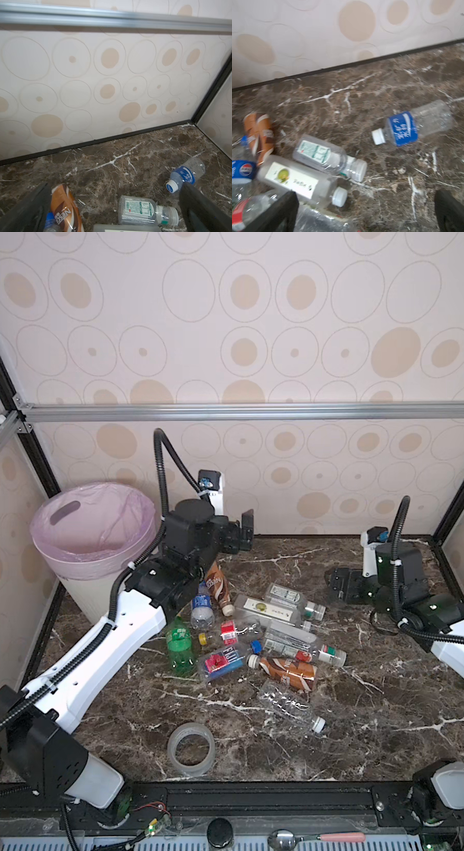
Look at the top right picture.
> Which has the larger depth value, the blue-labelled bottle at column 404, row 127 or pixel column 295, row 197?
the blue-labelled bottle at column 404, row 127
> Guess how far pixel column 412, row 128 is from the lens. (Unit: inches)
10.4 inches
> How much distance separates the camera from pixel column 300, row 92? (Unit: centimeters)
49.2 centimeters
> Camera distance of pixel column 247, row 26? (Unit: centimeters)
43.1 centimeters
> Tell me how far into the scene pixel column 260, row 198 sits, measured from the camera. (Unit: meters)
0.319 meters
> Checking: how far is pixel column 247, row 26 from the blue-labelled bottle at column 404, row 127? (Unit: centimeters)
48.9 centimeters
